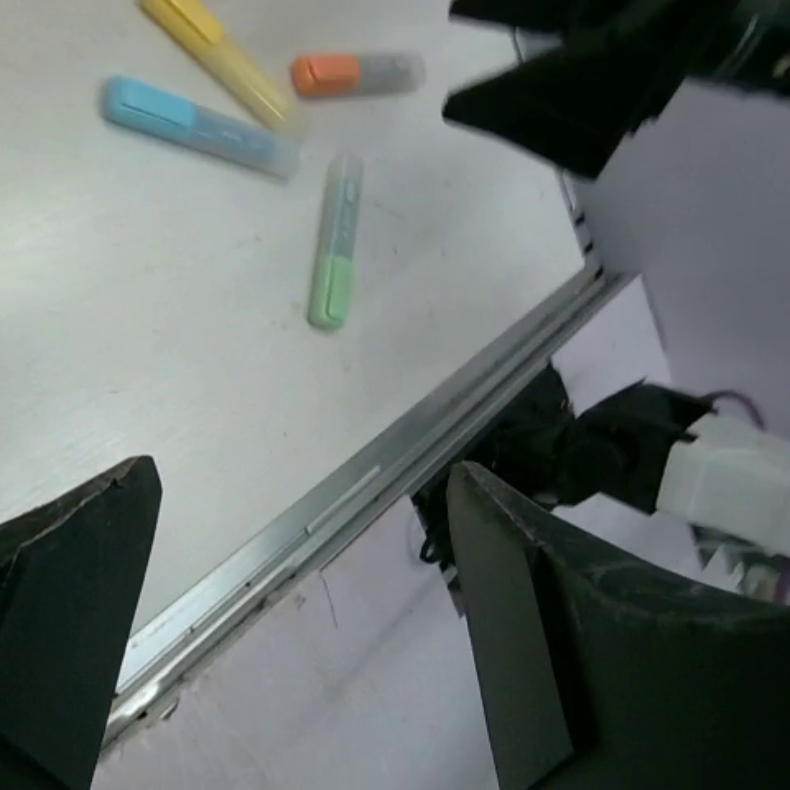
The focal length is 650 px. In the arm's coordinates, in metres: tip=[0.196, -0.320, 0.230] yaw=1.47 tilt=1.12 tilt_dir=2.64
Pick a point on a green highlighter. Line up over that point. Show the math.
Green highlighter: at (333, 267)
Going straight down, the gripper lands at: (41, 467)
Offset right in the picture ≈ 0.171 m
Offset up in the picture ≈ 0.129 m
Picture right, in the arm's axes = (cos(yaw), sin(yaw)) = (cos(1.47), sin(1.47)) = (0.101, 0.995)
Picture up, in the arm's axes = (-sin(yaw), cos(yaw)) = (-0.995, 0.101)
Move = offset right · picture right + offset up · picture up = 0.171 · (0.101, 0.995) + 0.129 · (-0.995, 0.101) = (-0.111, 0.183) m
Target = tip + move = (0.196, -0.320) + (-0.111, 0.183) = (0.085, -0.137) m
Length of the move = √((-0.111)² + 0.183²) = 0.214 m
Already lined up (within 0.02 m)? 0.214 ≥ 0.02, so no
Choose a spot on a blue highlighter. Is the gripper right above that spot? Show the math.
Blue highlighter: at (135, 106)
Going straight down, the gripper lands at: (41, 467)
Offset right in the picture ≈ 0.032 m
Offset up in the picture ≈ 0.187 m
Picture right, in the arm's axes = (cos(yaw), sin(yaw)) = (cos(1.47), sin(1.47)) = (0.101, 0.995)
Picture up, in the arm's axes = (-sin(yaw), cos(yaw)) = (-0.995, 0.101)
Move = offset right · picture right + offset up · picture up = 0.032 · (0.101, 0.995) + 0.187 · (-0.995, 0.101) = (-0.183, 0.051) m
Target = tip + move = (0.196, -0.320) + (-0.183, 0.051) = (0.013, -0.269) m
Length of the move = √((-0.183)² + 0.051²) = 0.190 m
Lined up (within 0.02 m)? 0.190 ≥ 0.02, so no
